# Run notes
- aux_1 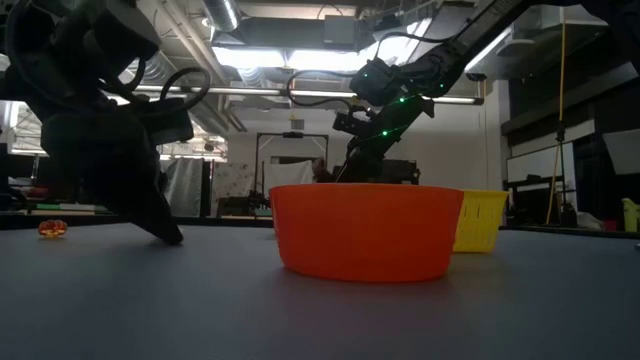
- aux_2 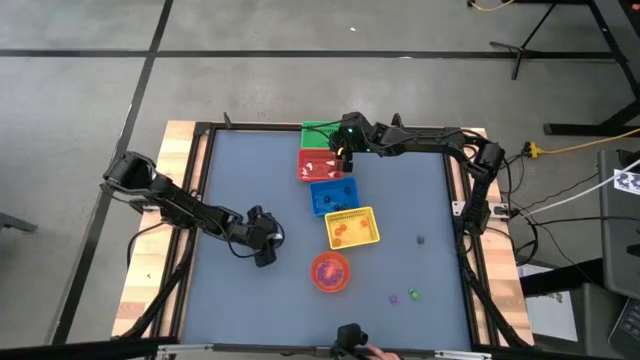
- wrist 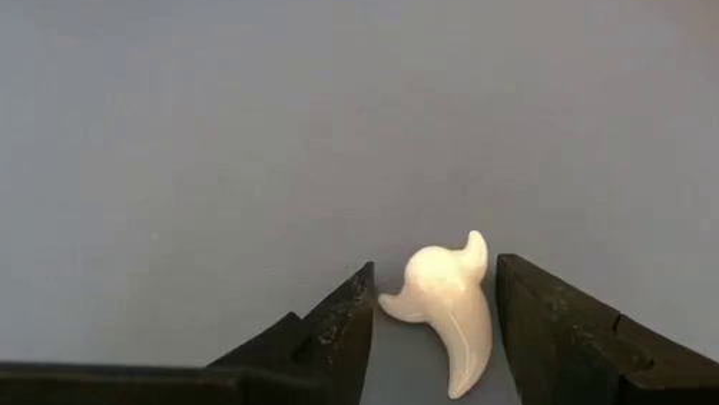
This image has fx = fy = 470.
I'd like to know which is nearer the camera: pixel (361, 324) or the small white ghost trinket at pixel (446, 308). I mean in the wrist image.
pixel (361, 324)
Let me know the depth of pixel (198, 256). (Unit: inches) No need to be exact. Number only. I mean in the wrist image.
4
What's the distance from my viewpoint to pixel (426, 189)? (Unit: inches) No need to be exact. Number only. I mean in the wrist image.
5
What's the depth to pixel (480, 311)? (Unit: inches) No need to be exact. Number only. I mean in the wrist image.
4
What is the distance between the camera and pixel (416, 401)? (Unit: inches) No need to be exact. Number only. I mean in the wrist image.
4
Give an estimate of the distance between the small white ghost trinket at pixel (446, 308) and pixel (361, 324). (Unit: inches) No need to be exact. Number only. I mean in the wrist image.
1
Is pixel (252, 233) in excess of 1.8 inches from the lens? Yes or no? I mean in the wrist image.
yes
